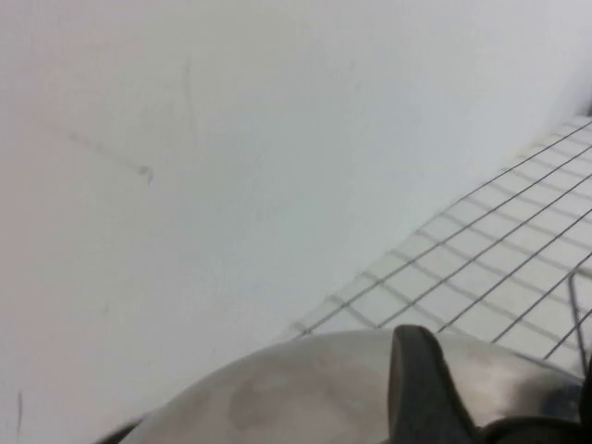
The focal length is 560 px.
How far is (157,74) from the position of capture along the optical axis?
12.74 inches

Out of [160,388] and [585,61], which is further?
[585,61]

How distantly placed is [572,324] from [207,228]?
319mm

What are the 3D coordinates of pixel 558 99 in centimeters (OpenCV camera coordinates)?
(35.0, -17.2, 74.4)

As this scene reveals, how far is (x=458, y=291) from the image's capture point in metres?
0.526

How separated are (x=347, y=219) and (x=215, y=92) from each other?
19.9cm

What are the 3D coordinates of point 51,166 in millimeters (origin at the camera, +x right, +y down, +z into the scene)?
(-129, -34, 301)

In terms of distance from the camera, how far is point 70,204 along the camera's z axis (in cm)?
31.7

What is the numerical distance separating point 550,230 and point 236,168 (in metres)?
0.372

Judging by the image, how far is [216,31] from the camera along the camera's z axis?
34.4 cm

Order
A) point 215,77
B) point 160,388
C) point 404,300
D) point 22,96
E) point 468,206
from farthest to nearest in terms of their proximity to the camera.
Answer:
1. point 468,206
2. point 404,300
3. point 160,388
4. point 215,77
5. point 22,96

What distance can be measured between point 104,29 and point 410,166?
1.121 ft

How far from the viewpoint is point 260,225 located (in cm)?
43.7

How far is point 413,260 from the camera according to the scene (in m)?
0.573

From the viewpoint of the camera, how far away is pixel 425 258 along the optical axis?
57.3 centimetres

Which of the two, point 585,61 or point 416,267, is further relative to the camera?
point 585,61

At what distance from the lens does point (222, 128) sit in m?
0.377

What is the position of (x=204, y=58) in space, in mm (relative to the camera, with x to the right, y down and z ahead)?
(-54, -105, 345)

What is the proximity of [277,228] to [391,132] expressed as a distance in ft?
0.489

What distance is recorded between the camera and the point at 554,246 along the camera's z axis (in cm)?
57.1

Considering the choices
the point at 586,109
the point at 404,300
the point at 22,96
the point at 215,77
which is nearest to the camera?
the point at 22,96

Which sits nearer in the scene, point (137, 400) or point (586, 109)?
point (137, 400)

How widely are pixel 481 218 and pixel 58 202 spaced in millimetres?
464
